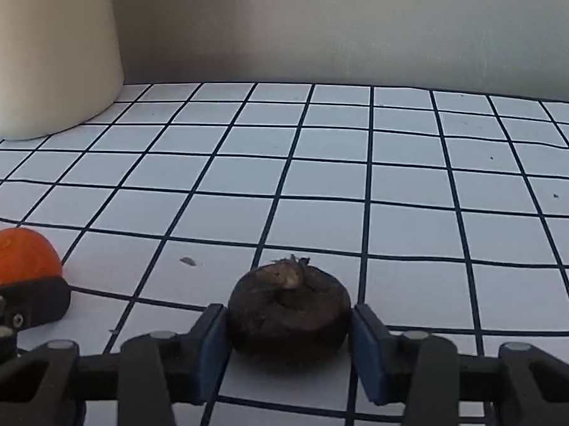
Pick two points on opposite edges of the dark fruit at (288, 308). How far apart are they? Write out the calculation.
Physical size ≈ 3.4 cm
Endpoints: (281, 365), (296, 258)
Size in the image = √((296 - 281)² + (365 - 258)²) = 108 px
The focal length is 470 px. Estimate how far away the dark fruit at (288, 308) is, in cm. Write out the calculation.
Depth = focal length · physical size / size in the image = 470 · 3.4 / 108 = 14.8 cm
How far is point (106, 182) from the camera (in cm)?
27.2
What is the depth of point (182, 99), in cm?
36.7
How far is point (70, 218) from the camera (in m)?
0.24
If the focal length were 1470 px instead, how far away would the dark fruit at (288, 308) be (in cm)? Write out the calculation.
Depth = focal length · physical size / size in the image = 1470 · 3.4 / 108 = 46.3 cm
